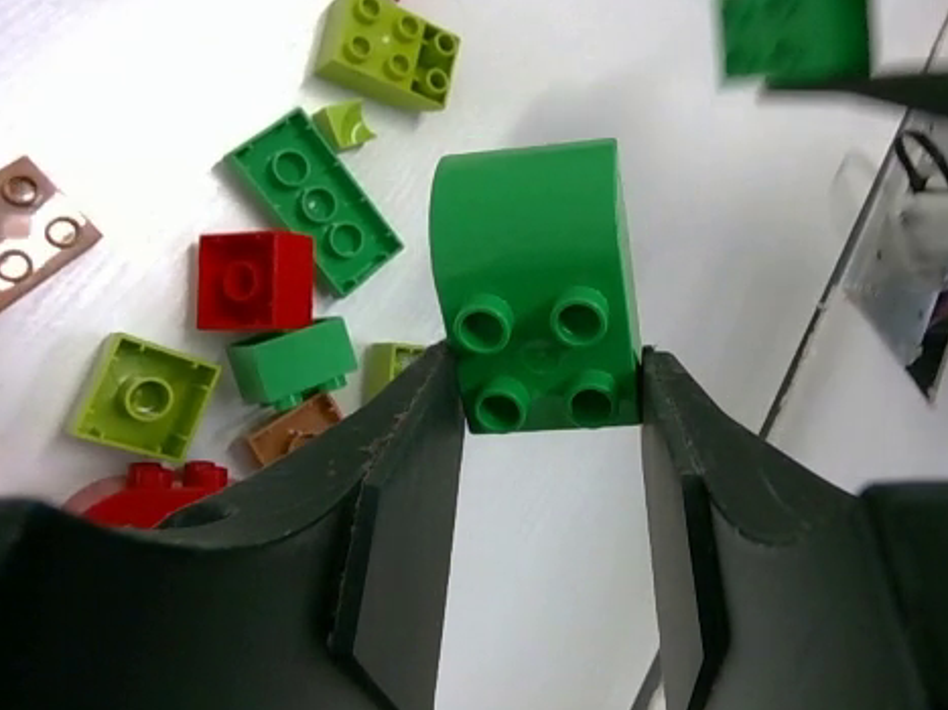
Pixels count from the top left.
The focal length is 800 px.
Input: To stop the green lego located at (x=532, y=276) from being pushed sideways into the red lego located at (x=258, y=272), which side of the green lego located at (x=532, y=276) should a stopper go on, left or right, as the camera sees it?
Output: Left
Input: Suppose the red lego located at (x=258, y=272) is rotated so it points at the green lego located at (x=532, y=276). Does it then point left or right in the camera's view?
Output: Right
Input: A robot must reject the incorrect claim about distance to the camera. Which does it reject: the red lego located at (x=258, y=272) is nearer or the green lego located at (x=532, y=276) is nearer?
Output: The red lego is nearer
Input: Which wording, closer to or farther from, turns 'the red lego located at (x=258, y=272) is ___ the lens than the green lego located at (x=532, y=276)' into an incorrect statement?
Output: Closer to
